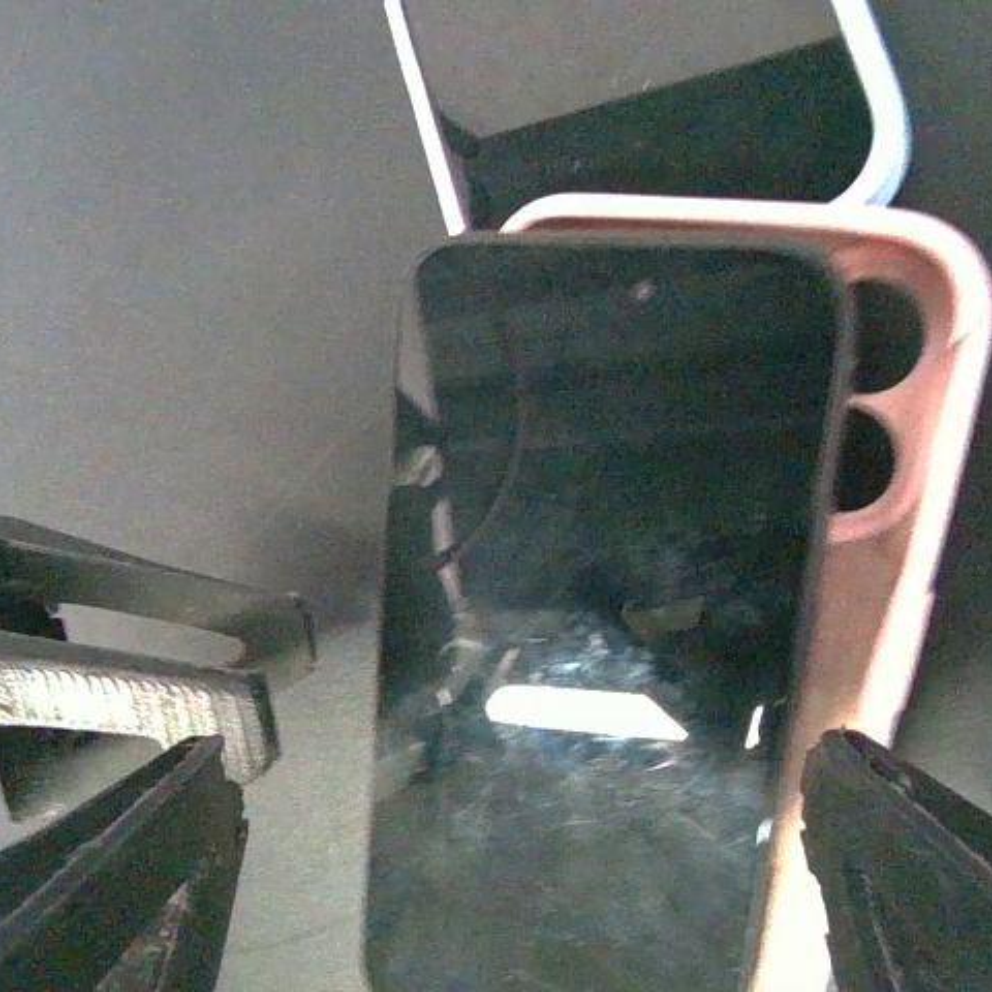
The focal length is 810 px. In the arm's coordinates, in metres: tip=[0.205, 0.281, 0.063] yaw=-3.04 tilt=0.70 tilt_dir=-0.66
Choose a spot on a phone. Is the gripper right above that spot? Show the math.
Phone: pixel (740, 98)
Where the gripper would land: (626, 721)
Offset right in the image: about 0.011 m
Offset up in the image: about 0.100 m
Image right, in the arm's axes = (cos(yaw), sin(yaw)) = (cos(-3.04), sin(-3.04)) = (-0.995, -0.101)
Image up, in the arm's axes = (-sin(yaw), cos(yaw)) = (0.101, -0.995)
Move = offset right * image right + offset up * image up = 0.011 * (-0.995, -0.101) + 0.100 * (0.101, -0.995) = (-0.001, -0.101) m
Goal = tip + move = (0.205, 0.281) + (-0.001, -0.101) = (0.204, 0.180) m
Length of the move = sqrt((-0.001)^2 + (-0.101)^2) = 0.101 m
Lined up (within 0.02 m)? 0.101 >= 0.02, so no
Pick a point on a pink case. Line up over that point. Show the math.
Pink case: pixel (883, 556)
Where the gripper would land: (626, 721)
Offset right in the image: about 0.034 m
Offset up in the image: about 0.025 m
Image right, in the arm's axes = (cos(yaw), sin(yaw)) = (cos(-3.04), sin(-3.04)) = (-0.995, -0.101)
Image up, in the arm's axes = (-sin(yaw), cos(yaw)) = (0.101, -0.995)
Move = offset right * image right + offset up * image up = 0.034 * (-0.995, -0.101) + 0.025 * (0.101, -0.995) = (-0.031, -0.028) m
Goal = tip + move = (0.205, 0.281) + (-0.031, -0.028) = (0.174, 0.253) m
Length of the move = sqrt((-0.031)^2 + (-0.028)^2) = 0.042 m
Lined up to begin with (within 0.02 m)? 0.042 >= 0.02, so no
